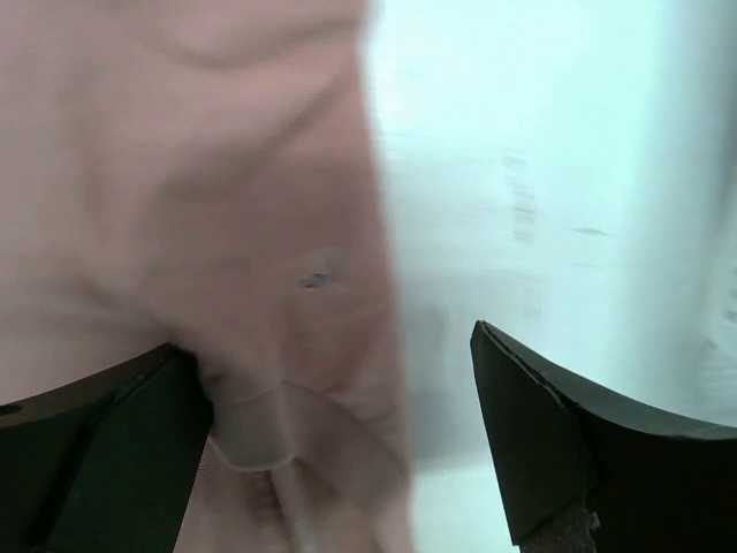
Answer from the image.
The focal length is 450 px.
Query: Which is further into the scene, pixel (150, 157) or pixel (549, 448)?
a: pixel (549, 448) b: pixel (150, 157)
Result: b
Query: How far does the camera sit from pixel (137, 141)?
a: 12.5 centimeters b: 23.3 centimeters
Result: a
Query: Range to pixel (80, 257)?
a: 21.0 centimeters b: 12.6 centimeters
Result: b
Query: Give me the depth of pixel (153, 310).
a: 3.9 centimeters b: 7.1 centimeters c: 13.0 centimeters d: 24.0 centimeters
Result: c
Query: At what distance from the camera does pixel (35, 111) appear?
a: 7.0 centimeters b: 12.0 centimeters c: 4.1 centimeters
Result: b
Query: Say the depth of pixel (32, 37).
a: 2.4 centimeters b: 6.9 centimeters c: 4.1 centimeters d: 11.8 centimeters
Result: d
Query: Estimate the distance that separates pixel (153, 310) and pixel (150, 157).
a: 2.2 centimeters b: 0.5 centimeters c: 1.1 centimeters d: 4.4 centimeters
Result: d
